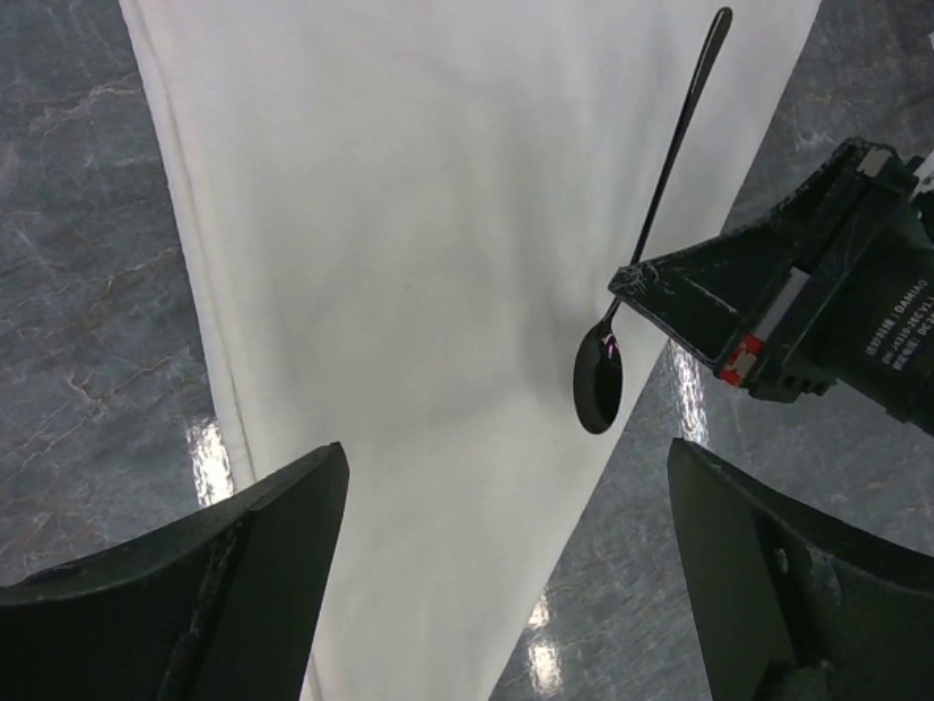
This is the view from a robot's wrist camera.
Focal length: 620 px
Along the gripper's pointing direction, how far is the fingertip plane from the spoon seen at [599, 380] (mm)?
Approximately 119 mm.
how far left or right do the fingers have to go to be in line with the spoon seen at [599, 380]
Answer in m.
Close to 0.046 m right.
